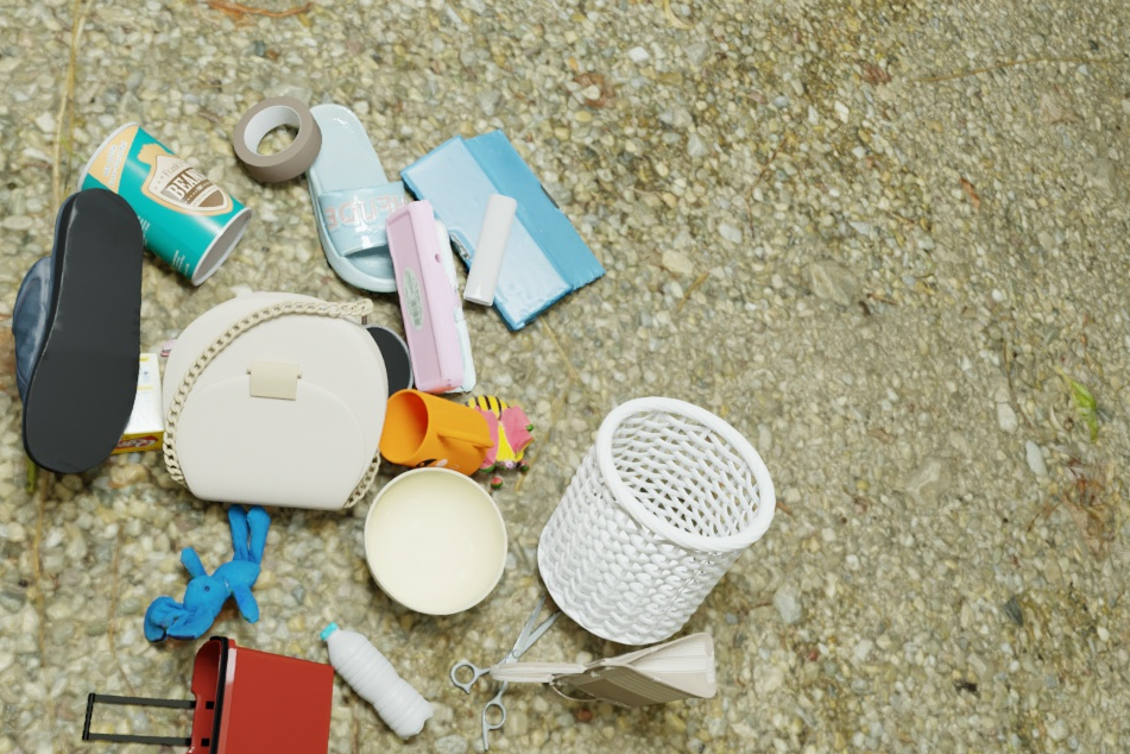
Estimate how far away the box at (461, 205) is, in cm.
129.5
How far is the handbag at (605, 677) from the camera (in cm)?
109.6
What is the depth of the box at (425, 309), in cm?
118.2
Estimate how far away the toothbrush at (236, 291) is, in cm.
115.3
